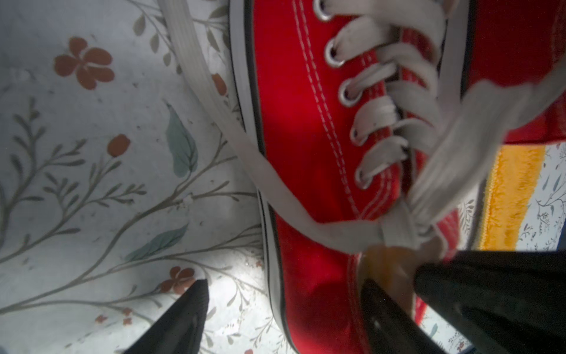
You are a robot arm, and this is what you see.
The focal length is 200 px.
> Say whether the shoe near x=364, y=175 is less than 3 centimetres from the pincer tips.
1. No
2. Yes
1
